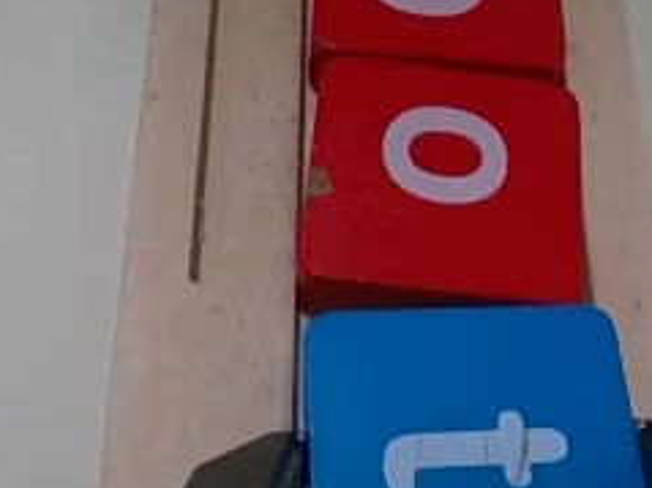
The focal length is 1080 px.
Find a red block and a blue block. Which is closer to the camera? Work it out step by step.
Red block: at (443, 184), depth ~ 12.2 cm
Blue block: at (473, 445), depth ~ 9.6 cm
Depths: 9.6 < 12.2
Closer: blue block
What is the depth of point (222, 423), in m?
0.12
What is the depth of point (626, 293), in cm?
12.7
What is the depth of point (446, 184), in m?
0.12
